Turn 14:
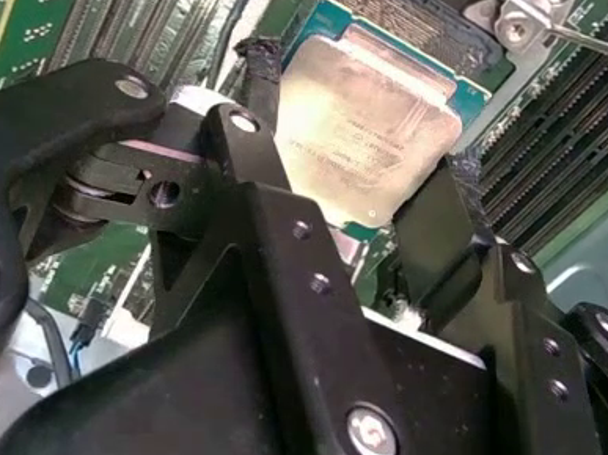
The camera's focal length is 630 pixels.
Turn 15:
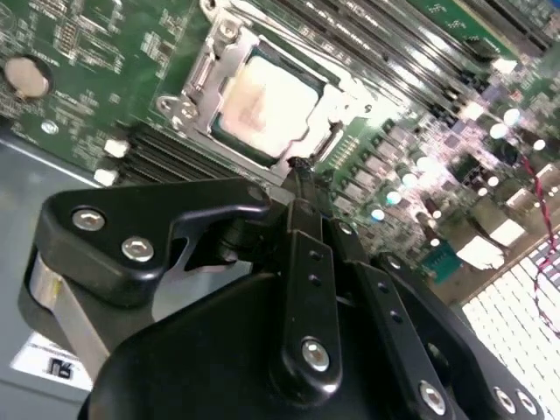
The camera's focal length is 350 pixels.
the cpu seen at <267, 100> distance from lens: 18 centimetres
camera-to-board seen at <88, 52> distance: 17 centimetres
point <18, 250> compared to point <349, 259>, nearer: Point <349, 259>
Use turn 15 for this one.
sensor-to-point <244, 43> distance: 16 centimetres
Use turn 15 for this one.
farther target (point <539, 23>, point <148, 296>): Point <539, 23>
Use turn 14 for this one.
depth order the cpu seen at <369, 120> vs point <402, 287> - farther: Point <402, 287>
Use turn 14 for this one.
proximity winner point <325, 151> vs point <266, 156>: Point <266, 156>
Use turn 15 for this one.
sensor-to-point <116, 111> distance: 19 centimetres
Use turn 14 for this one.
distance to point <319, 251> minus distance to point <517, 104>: -9 centimetres
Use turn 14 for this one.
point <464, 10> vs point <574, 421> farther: Point <464, 10>
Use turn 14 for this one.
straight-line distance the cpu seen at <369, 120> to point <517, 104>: 6 centimetres
